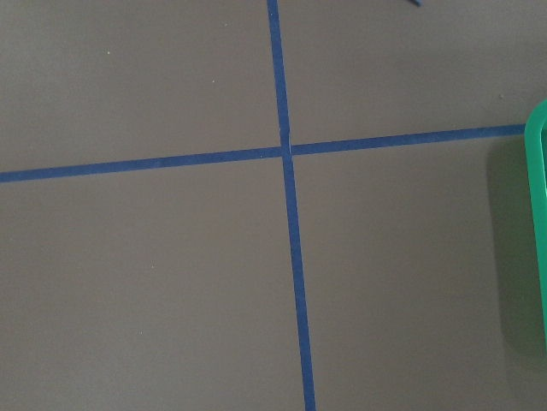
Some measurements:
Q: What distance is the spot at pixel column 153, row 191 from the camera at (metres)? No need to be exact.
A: 0.38 meters
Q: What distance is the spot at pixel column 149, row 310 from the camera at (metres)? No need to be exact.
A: 0.38 meters
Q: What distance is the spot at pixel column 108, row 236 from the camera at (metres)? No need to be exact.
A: 0.38 meters
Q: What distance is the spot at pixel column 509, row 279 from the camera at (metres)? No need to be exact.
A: 0.37 meters
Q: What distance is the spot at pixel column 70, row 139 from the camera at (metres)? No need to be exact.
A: 0.38 meters
